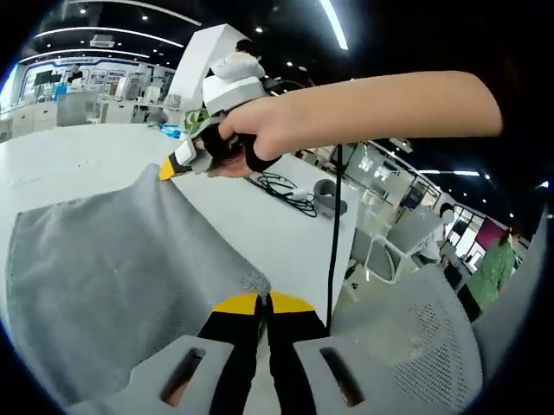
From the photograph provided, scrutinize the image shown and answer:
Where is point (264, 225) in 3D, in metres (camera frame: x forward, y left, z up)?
(0.399, 0.014, -0.031)

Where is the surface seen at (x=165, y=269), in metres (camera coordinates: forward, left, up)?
(0.181, 0.122, -0.068)

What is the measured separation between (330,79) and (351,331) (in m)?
4.748

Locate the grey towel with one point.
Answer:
[112, 277]

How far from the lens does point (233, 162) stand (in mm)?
218

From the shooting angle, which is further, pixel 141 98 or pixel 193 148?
pixel 141 98

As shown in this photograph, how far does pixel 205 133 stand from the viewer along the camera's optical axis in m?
0.175

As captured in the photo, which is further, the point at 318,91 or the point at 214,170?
the point at 214,170

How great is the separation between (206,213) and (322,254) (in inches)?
10.25

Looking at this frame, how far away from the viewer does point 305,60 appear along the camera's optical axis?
120.06 inches

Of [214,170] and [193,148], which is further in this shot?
[214,170]

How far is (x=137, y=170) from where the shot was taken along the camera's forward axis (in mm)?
362

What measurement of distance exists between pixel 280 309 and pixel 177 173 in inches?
7.99

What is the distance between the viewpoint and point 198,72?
2.234 meters

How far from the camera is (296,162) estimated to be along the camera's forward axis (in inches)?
55.79

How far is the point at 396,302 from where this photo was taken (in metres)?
0.181

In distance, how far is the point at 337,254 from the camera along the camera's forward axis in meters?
0.416

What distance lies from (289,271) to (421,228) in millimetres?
1255

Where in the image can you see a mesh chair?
[415,338]
